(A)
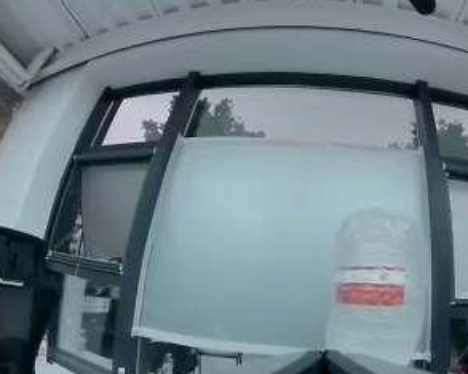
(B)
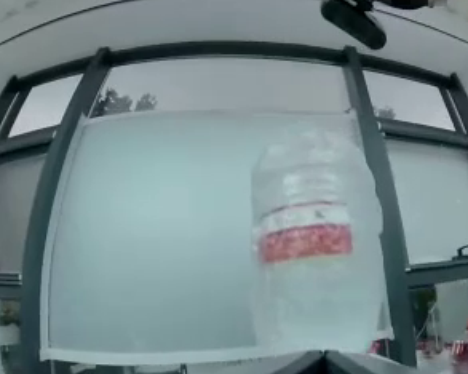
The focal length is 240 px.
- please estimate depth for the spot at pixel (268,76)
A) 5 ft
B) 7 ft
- A
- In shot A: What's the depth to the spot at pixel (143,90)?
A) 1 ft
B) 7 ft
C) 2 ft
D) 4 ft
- B
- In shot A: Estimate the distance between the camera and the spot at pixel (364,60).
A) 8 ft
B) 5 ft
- B
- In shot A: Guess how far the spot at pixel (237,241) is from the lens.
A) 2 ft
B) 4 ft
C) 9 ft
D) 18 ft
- B
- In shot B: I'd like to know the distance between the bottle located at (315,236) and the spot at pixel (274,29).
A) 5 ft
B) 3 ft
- A
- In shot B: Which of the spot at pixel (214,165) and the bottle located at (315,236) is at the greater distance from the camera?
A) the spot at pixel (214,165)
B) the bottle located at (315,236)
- A
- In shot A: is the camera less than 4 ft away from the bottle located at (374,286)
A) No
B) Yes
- B
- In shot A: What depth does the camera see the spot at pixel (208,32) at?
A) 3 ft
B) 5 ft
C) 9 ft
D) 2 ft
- B
